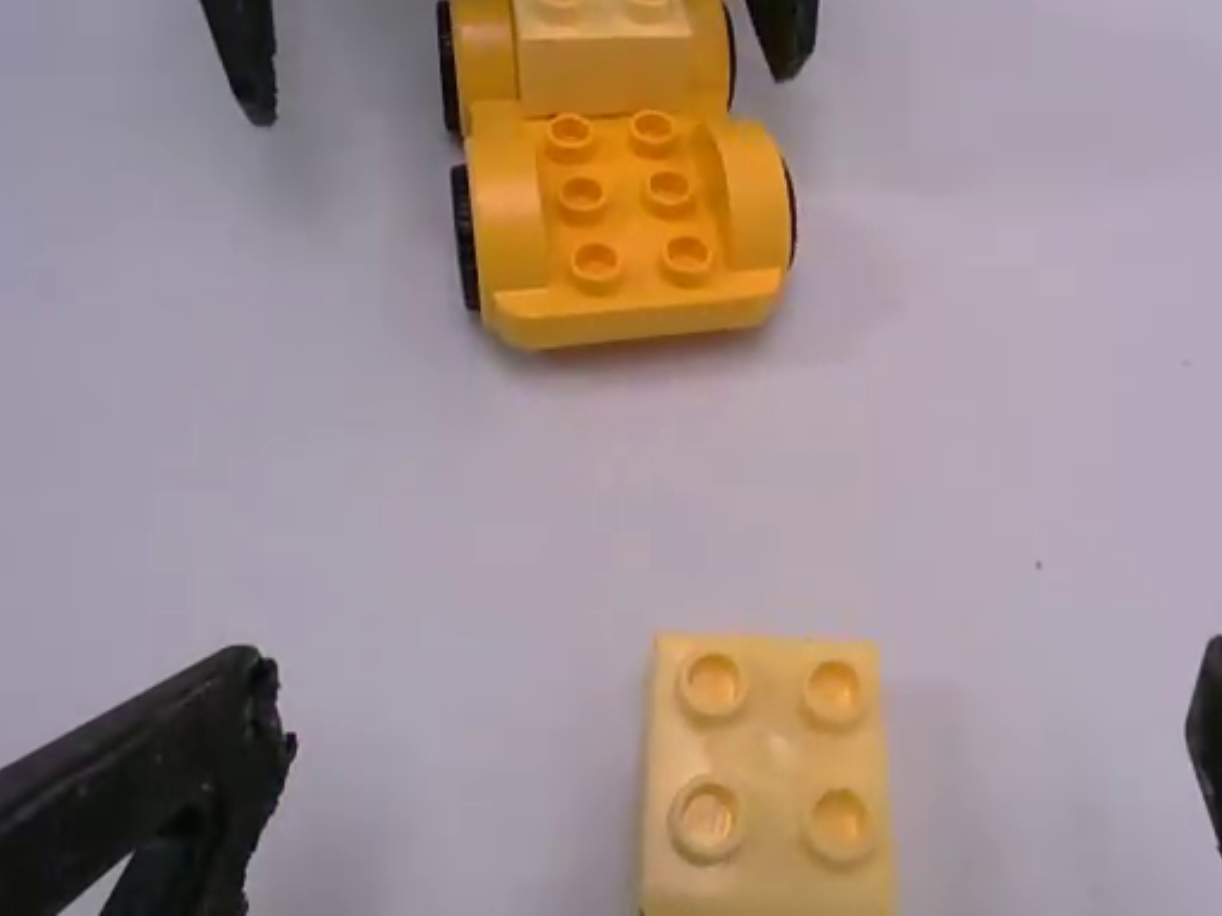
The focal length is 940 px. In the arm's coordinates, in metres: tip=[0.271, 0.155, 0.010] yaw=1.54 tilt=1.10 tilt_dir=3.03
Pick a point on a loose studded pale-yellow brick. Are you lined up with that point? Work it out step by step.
Loose studded pale-yellow brick: pixel (773, 785)
Spot straight below the gripper: (695, 774)
Error right in the image ≈ 0.010 m
Error up in the image ≈ -0.001 m
Image right, in the arm's axes = (cos(yaw), sin(yaw)) = (cos(1.54), sin(1.54)) = (0.031, 1.000)
Image up, in the arm's axes = (-sin(yaw), cos(yaw)) = (-1.000, 0.031)
Move = error right · image right + error up · image up = 0.010 · (0.031, 1.000) + (-0.001) · (-1.000, 0.031) = (0.001, 0.010) m
New position = tip + move = (0.271, 0.155) + (0.001, 0.010) = (0.272, 0.165) m
Distance to move = √(0.001² + 0.010²) = 0.010 m
Lined up (within 0.02 m)? 0.010 < 0.02, so yes
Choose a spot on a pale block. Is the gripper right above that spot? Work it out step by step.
Pale block: pixel (603, 53)
Spot straight below the gripper: (695, 774)
Error right in the image ≈ -0.023 m
Error up in the image ≈ 0.119 m
Image right, in the arm's axes = (cos(yaw), sin(yaw)) = (cos(1.54), sin(1.54)) = (0.031, 1.000)
Image up, in the arm's axes = (-sin(yaw), cos(yaw)) = (-1.000, 0.031)
Move = error right · image right + error up · image up = -0.023 · (0.031, 1.000) + 0.119 · (-1.000, 0.031) = (-0.120, -0.019) m
New position = tip + move = (0.271, 0.155) + (-0.120, -0.019) = (0.151, 0.136) m
Distance to move = √((-0.120)² + (-0.019)²) = 0.121 m
Lined up (within 0.02 m)? 0.121 ≥ 0.02, so no
